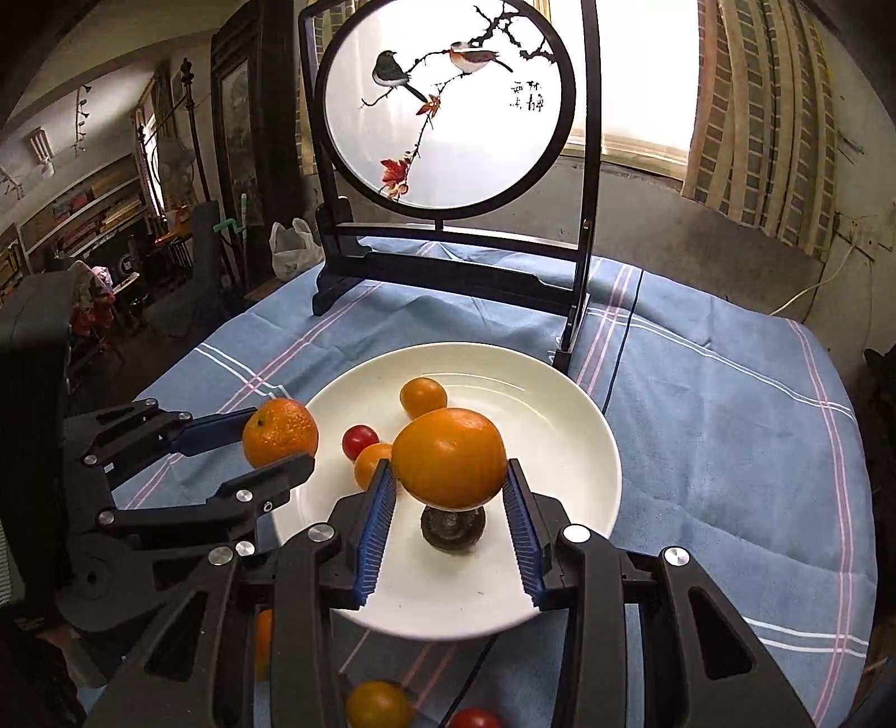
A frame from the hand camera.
| the smooth orange fruit at x=449, y=458 depth value | 10.2 centimeters. |
| estimated width of the smooth orange fruit at x=449, y=458 | 3.8 centimeters. |
| farther target (the plate at x=430, y=595, the cherry tomato at x=359, y=435) | The cherry tomato. |
